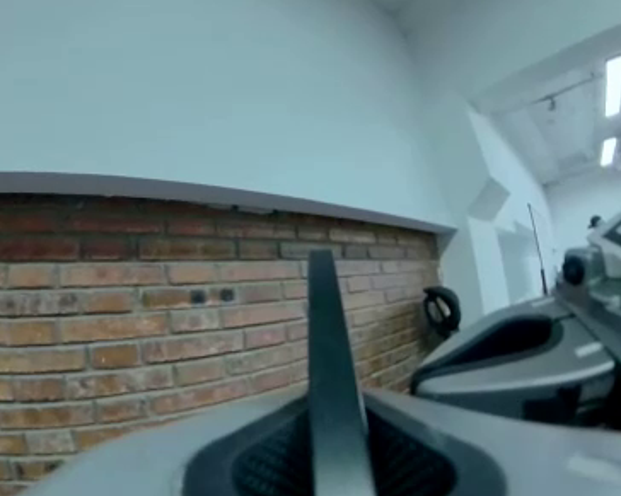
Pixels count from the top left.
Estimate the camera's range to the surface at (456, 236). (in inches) 45.6
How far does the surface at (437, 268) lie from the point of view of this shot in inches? 47.7
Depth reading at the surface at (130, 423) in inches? 16.9
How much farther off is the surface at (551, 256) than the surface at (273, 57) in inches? 53.1
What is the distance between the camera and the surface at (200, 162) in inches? 20.8
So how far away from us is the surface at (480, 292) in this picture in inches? 41.2
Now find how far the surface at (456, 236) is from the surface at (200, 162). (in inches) 45.1
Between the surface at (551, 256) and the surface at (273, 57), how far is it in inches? 119.2
